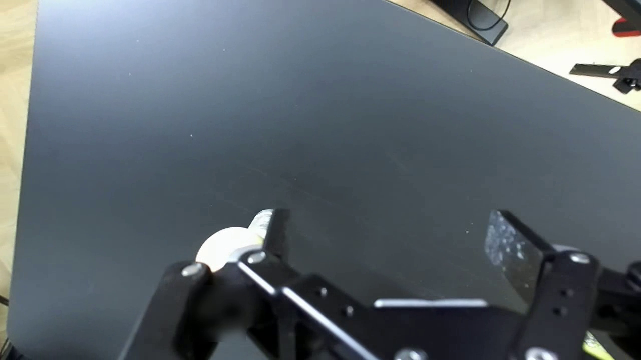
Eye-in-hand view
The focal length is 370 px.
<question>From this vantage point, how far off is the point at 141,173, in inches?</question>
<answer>Approx. 18.9 inches.</answer>
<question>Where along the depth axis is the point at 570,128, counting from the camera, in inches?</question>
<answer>Approx. 17.2 inches.</answer>
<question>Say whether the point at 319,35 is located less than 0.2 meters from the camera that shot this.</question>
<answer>Nope.</answer>
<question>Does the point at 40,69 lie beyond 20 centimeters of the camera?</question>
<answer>Yep.</answer>
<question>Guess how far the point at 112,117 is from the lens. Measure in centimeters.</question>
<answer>Approx. 45.5 centimeters.</answer>
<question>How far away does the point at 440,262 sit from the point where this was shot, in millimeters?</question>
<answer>Approx. 508 millimeters.</answer>
